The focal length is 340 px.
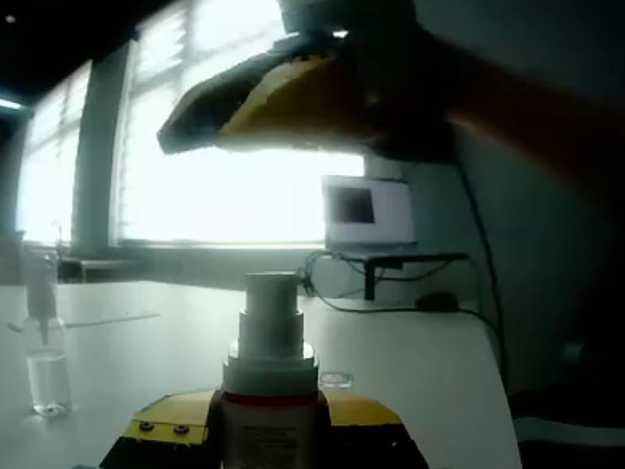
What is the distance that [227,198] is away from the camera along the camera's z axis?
168.3 cm

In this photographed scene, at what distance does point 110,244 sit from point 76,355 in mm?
2089

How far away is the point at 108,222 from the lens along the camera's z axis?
206.9cm

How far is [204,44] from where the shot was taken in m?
1.831

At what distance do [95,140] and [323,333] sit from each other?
2572 mm

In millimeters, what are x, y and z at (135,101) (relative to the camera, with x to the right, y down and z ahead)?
(-1217, -969, 2060)

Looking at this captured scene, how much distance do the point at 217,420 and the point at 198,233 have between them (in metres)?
1.763

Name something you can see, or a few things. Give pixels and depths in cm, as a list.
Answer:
- cover (42, 288): 17.3 cm
- pump bottle (267, 426): 8.3 cm

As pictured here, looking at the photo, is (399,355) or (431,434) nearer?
(431,434)

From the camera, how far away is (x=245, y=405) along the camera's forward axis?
0.083 metres

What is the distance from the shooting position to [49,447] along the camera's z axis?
0.123m

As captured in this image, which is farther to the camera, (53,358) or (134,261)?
(134,261)

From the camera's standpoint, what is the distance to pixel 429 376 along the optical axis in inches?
11.82

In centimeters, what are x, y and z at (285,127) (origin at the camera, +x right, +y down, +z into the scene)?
(-0.7, -3.2, 9.7)

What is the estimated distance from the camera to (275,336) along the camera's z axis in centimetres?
9.0

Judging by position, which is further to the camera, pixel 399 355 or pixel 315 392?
pixel 399 355

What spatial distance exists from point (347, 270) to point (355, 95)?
112.1 cm

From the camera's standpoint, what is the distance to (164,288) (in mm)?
1073
